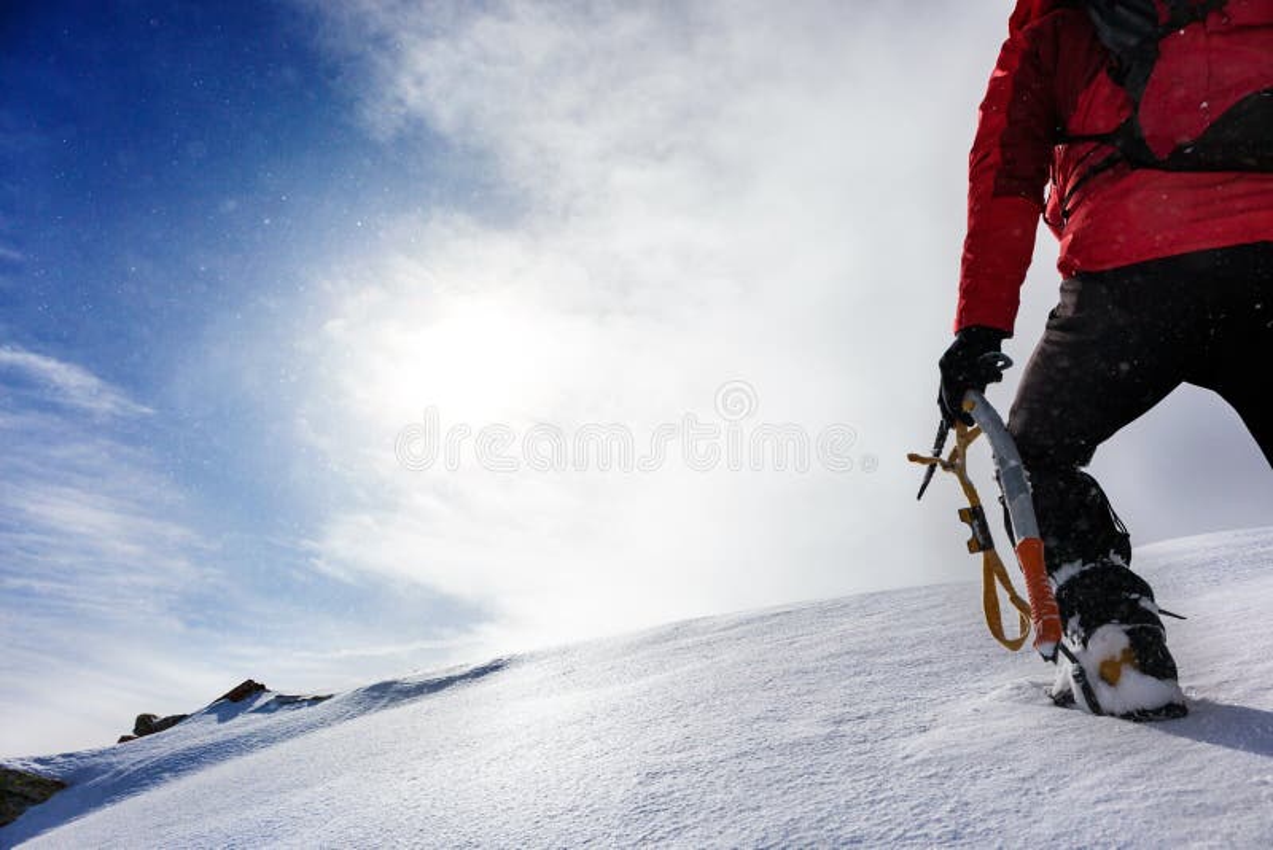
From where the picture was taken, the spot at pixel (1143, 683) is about 1.33 m away.
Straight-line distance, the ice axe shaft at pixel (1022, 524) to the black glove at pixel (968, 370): 0.33 m.
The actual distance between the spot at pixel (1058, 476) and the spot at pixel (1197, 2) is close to 0.79 m.
